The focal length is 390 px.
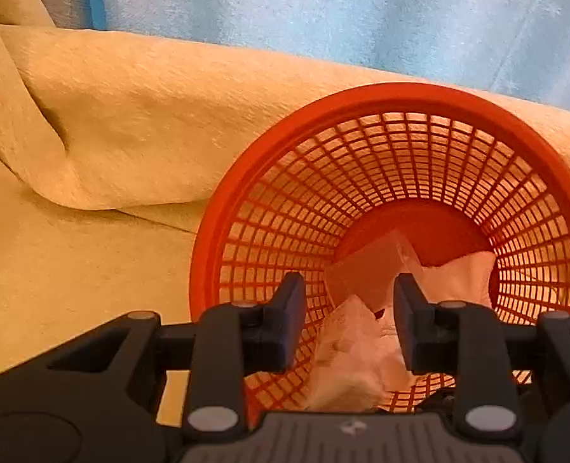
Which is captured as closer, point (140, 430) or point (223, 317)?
point (140, 430)

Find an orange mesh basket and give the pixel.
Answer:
(397, 121)

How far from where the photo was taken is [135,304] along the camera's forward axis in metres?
0.293

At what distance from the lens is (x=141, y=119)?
9.49 inches

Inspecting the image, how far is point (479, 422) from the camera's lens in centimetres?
5.2

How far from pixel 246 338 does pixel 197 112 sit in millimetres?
172

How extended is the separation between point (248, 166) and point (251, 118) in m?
0.067

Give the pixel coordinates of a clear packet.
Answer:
(372, 274)

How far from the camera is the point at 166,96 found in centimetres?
22.6

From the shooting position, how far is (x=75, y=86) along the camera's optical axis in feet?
0.724

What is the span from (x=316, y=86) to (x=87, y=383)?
0.193 meters

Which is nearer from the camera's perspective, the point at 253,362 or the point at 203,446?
the point at 203,446

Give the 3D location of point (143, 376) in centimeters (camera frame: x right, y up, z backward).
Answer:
(-3.1, -3.2, -7.8)

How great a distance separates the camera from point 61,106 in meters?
0.229

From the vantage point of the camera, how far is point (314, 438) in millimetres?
55

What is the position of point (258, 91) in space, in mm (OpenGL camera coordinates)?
(-17, 80, -219)

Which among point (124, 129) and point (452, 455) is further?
point (124, 129)

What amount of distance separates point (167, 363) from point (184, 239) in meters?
0.228

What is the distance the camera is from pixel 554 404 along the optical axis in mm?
59
